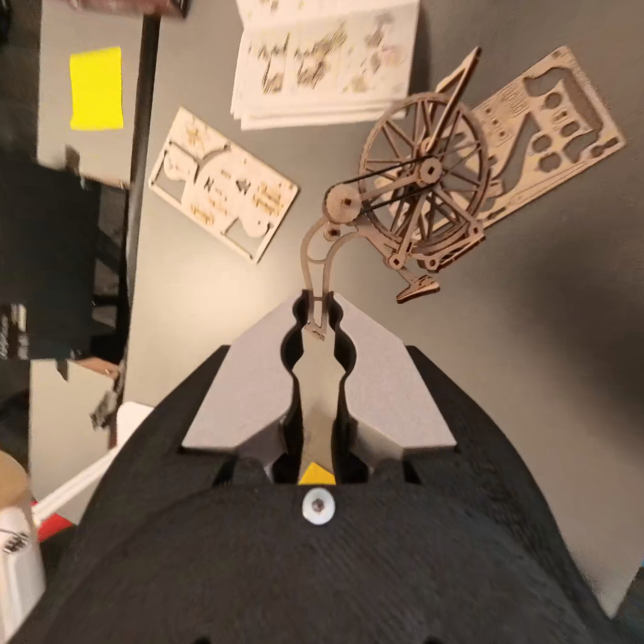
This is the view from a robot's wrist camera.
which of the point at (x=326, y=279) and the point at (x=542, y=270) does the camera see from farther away The point at (x=542, y=270)
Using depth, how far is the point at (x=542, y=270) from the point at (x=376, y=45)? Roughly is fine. 24 centimetres
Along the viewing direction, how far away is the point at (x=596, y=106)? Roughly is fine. 21 centimetres
